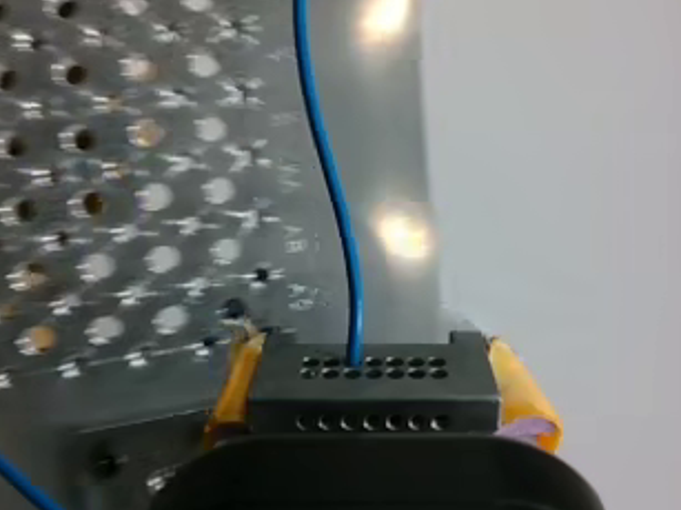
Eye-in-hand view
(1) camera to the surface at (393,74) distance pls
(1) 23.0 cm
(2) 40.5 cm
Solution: (1) 23.0 cm
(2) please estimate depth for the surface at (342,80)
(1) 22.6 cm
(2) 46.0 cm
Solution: (1) 22.6 cm
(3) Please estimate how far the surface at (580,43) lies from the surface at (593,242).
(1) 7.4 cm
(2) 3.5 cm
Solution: (1) 7.4 cm
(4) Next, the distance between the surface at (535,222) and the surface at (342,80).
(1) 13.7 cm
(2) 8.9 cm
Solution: (2) 8.9 cm
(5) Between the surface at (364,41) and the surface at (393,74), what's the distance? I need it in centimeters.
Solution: 1.5 cm
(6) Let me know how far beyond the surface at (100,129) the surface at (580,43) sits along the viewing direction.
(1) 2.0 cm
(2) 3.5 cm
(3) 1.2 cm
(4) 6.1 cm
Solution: (2) 3.5 cm
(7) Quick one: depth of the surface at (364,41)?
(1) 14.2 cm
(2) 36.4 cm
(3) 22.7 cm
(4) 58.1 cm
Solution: (3) 22.7 cm
